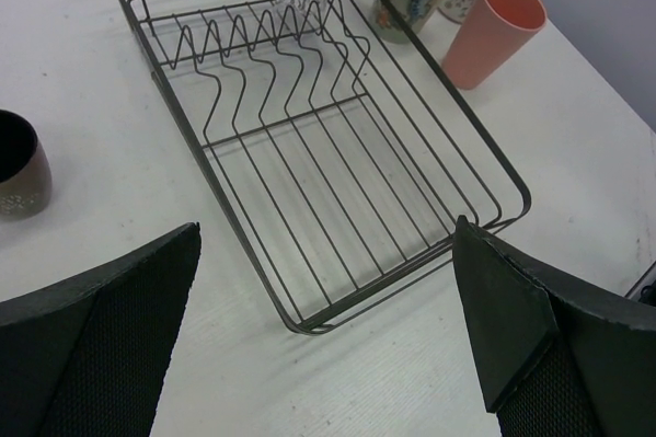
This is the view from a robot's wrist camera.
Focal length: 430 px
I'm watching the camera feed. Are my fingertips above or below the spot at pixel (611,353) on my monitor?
Above
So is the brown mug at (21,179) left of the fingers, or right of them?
Left
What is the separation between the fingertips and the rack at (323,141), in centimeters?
34.2 centimeters
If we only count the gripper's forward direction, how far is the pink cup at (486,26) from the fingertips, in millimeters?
383 millimeters
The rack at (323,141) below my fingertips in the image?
No
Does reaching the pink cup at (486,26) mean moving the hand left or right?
Right
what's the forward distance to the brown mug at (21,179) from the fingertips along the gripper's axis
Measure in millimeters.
121 millimeters
